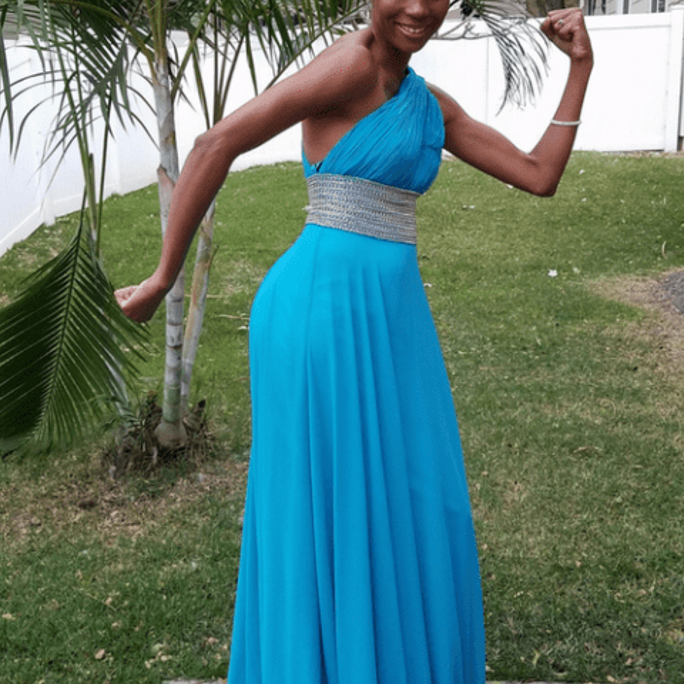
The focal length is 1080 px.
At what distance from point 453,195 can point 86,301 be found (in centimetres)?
817

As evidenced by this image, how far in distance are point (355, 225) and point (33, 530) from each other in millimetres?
2704

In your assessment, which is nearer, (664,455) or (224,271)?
(664,455)

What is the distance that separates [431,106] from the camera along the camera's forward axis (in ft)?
7.48

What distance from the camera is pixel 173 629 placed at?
11.6 ft

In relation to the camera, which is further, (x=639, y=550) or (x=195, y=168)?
(x=639, y=550)

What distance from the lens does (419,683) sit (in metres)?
2.33

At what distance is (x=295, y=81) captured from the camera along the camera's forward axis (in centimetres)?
209

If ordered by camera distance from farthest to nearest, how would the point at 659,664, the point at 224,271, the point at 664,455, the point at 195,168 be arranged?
the point at 224,271, the point at 664,455, the point at 659,664, the point at 195,168

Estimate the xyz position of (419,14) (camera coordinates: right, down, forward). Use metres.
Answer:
(0.15, -0.65, 2.13)

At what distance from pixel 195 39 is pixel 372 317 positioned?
2.27 meters

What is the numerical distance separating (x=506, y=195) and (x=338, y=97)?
10.0 m

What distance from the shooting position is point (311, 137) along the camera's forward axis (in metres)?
2.25

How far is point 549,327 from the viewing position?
7.21 metres

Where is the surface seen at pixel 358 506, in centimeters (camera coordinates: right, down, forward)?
(3, 34, 222)

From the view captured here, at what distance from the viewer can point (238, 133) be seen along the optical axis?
2109mm

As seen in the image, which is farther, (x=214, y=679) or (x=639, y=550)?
(x=639, y=550)

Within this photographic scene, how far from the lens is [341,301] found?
7.29ft

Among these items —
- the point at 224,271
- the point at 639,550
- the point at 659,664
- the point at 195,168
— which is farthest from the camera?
the point at 224,271

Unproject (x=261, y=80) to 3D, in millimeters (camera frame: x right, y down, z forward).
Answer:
(-1151, -3766, 15660)

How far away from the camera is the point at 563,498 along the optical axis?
14.6 feet

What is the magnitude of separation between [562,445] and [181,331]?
1.85m

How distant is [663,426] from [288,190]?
8.29m
